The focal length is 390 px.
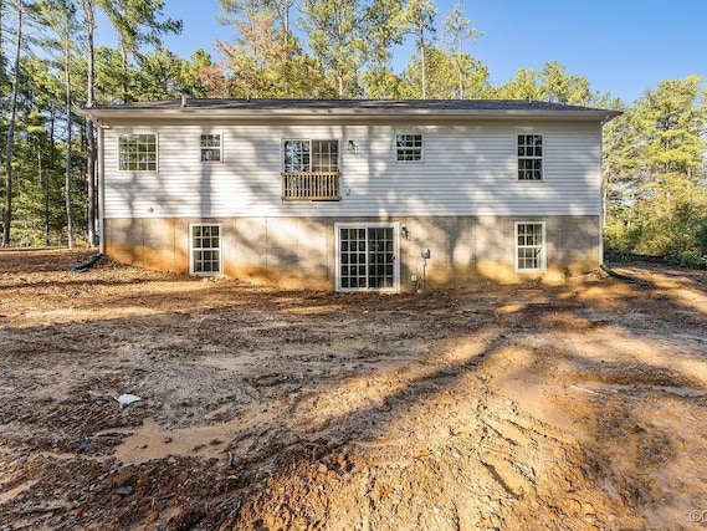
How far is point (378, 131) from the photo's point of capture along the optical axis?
36.8 ft

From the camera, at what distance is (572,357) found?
4757 millimetres

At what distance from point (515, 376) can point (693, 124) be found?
115 feet

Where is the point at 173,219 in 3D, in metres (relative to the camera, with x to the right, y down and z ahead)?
(-5.12, -1.31, 11.31)

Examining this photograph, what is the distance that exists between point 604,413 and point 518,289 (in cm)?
747

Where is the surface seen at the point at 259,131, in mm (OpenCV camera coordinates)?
(-2687, -3845, 11247)

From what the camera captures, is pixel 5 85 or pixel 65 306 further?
pixel 5 85

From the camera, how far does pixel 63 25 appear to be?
706 inches

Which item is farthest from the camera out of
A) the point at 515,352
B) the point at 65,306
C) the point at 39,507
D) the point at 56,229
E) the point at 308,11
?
the point at 56,229

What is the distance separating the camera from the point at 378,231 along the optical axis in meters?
11.3

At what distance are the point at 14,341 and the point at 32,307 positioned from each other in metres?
2.48

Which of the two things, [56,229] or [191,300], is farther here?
[56,229]

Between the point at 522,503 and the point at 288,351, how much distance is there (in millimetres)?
3486

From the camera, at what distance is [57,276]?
9.86 metres

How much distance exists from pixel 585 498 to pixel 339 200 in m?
9.75

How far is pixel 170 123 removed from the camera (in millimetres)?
11176

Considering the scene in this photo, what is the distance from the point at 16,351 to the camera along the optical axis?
4832mm

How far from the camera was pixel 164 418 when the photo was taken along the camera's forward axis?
328cm

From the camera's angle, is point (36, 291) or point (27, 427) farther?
point (36, 291)

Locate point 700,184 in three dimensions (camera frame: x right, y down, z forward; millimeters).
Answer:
(25070, -5833, 27030)

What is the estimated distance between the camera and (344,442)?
2884 millimetres

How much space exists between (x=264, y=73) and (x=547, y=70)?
22.5 metres

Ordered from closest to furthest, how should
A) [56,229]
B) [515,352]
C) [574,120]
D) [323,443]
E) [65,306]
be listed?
[323,443] → [515,352] → [65,306] → [574,120] → [56,229]
